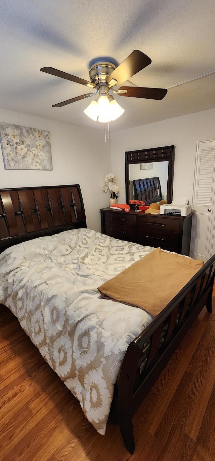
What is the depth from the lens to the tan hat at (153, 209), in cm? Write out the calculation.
Edges: (144, 211), (159, 211)
Physical span parallel to the image plane ≈ 24.5 cm
Span in the image = 159 - 144 = 15 px
Focal length ≈ 200 px
Distance = focal length * physical span / span in the image = 200 * 24.5 / 15 = 326.7 cm
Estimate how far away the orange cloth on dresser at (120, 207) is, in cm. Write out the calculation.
Edges: (109, 205), (130, 209)
Physical span parallel to the image plane ≈ 36.2 cm
Span in the image = sqrt((130 - 109)^2 + (209 - 205)^2) = 21 px
Distance = focal length * physical span / span in the image = 200 * 36.2 / 21 = 344.8 cm
